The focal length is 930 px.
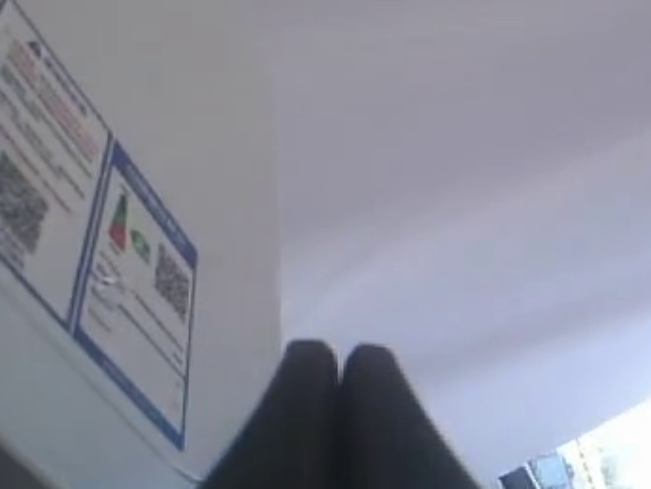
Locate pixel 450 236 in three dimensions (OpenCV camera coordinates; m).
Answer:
(0.088, -0.005, 0.658)

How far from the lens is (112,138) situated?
23.3cm

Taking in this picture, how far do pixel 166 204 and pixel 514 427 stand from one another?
589 mm

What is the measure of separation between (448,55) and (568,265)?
208 millimetres

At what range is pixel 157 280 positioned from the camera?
0.23m

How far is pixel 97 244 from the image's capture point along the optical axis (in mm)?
204

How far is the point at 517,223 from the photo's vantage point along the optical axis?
2.163 feet

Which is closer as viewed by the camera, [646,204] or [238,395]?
[238,395]

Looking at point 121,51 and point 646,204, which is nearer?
point 121,51

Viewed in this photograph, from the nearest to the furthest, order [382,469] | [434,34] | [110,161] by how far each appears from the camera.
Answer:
[382,469], [110,161], [434,34]

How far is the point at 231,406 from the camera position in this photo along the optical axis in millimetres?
241

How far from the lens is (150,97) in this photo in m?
0.27

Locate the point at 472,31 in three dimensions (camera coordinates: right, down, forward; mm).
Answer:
(90, -130, 559)

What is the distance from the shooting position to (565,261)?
686mm

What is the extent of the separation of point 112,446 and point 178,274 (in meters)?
0.07

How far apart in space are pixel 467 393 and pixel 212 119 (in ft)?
1.60

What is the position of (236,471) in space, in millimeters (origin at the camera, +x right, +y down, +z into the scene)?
(-8, 20, 87)

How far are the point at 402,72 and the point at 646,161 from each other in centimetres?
19.6

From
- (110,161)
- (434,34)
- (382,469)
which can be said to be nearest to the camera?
(382,469)

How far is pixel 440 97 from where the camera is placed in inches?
22.99

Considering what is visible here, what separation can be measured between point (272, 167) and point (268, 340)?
105 millimetres

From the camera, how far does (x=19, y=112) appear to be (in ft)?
0.63

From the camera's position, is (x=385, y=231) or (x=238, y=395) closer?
(x=238, y=395)
